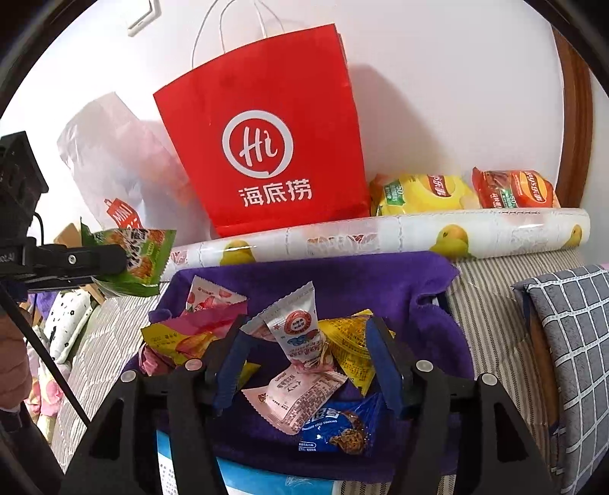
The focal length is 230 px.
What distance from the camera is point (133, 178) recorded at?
24.8 cm

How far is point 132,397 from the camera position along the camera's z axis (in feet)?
0.162

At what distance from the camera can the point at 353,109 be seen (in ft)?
0.648

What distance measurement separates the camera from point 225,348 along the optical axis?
8.7 cm

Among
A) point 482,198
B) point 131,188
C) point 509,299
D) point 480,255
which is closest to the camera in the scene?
point 509,299

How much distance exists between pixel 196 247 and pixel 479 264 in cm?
37.1

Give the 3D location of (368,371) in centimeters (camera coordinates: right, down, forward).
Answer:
(4.4, 8.4, 15.8)

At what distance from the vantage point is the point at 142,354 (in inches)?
6.91

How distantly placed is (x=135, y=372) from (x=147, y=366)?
15.5 cm

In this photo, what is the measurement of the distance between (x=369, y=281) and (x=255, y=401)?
0.159m

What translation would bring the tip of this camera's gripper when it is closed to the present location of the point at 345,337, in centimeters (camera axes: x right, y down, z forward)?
(2.5, 2.1, 3.7)

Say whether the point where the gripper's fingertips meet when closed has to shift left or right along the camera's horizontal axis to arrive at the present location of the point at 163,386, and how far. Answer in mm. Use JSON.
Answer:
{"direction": "left", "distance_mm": 55}

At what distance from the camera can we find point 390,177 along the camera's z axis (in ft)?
1.052

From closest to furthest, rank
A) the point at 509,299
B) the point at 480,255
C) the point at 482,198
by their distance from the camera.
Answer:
the point at 509,299 → the point at 480,255 → the point at 482,198

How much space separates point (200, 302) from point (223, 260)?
0.063 meters

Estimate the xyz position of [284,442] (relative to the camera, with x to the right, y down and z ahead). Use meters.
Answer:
(-0.020, 0.147, 0.146)

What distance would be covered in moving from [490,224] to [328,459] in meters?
0.282

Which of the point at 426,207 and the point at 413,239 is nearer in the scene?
the point at 413,239

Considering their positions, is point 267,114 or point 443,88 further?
point 443,88

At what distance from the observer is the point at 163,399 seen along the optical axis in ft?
0.199

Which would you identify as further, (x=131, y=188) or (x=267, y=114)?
(x=131, y=188)

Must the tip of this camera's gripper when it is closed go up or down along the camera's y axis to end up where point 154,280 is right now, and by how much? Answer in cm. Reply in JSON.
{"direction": "up", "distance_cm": 2.4}

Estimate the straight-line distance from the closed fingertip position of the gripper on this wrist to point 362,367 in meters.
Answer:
0.066

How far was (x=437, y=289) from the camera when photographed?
0.191 m

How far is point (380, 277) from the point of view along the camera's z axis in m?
0.233

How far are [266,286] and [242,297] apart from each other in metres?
0.033

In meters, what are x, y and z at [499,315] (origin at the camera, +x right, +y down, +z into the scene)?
(0.204, 0.060, 0.186)
